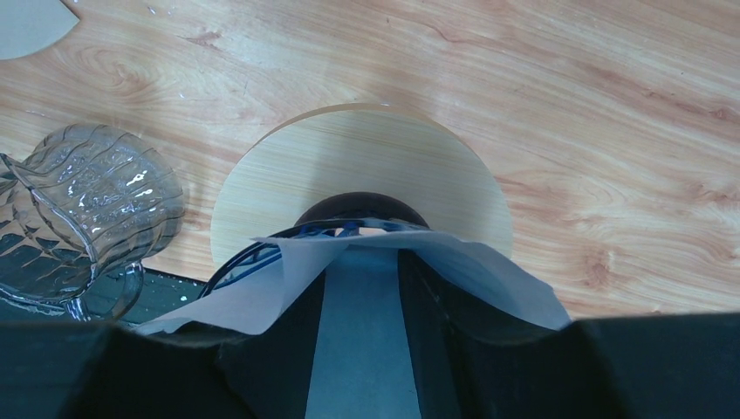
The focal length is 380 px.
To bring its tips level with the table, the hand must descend 5.7 inches.
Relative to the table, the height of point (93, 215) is 2.9 inches.
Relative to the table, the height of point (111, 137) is 1.0 inches.
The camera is 10.6 inches above the table.
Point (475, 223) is 5.8 inches above the table.
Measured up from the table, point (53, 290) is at 3.2 inches.
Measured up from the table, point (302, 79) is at 0.0 inches.
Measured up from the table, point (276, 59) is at 0.0 inches.
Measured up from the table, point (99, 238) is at 3.1 inches.
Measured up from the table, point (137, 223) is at 2.0 inches.
